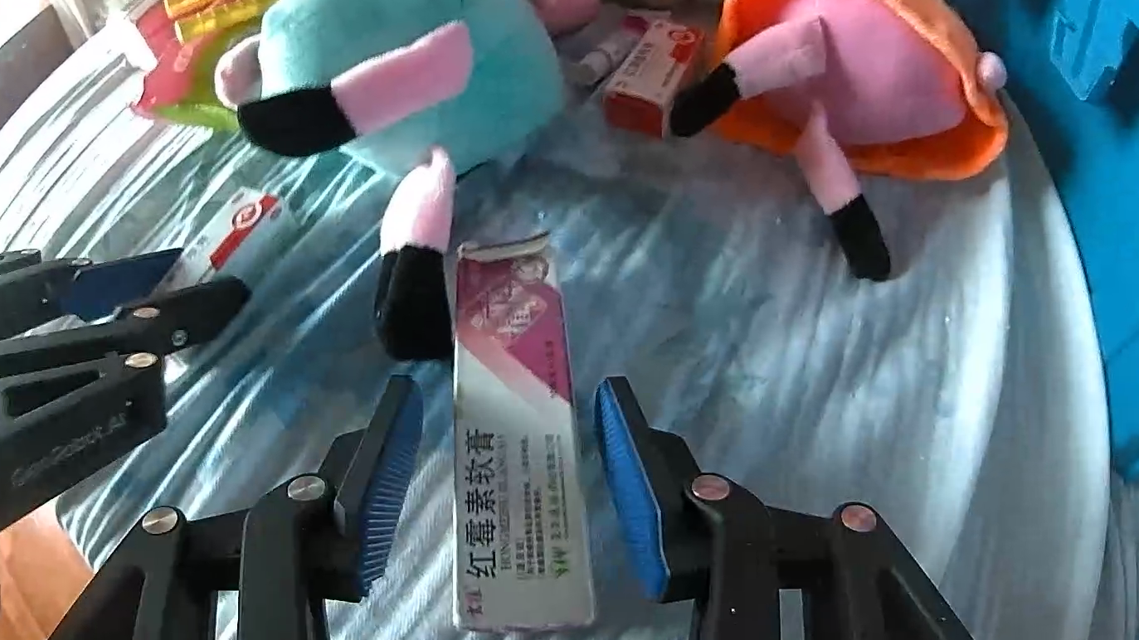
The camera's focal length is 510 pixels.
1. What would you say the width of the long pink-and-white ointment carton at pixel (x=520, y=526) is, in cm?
2.7 centimetres
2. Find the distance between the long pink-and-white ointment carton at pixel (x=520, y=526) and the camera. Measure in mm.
95 millimetres
